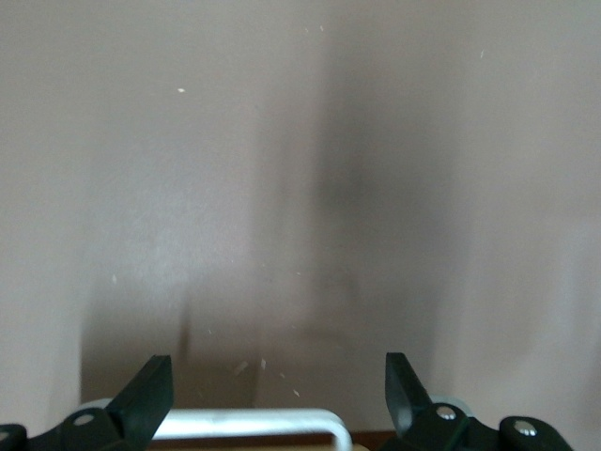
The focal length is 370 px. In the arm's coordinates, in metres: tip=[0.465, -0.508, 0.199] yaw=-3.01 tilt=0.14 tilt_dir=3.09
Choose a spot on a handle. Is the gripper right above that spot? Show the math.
Handle: pixel (245, 423)
Where the gripper would land: (266, 269)
Gap right in the image: about -0.019 m
Gap up in the image: about -0.063 m
Image right, in the arm's axes = (cos(yaw), sin(yaw)) = (cos(-3.01), sin(-3.01)) = (-0.991, -0.131)
Image up, in the arm's axes = (-sin(yaw), cos(yaw)) = (0.131, -0.991)
Move = gap right * image right + gap up * image up = -0.019 * (-0.991, -0.131) + (-0.063) * (0.131, -0.991) = (0.011, 0.065) m
Goal = tip + move = (0.465, -0.508) + (0.011, 0.065) = (0.476, -0.443) m
Length of the move = sqrt(0.011^2 + 0.065^2) = 0.066 m
Lined up (within 0.02 m)? 0.066 >= 0.02, so no
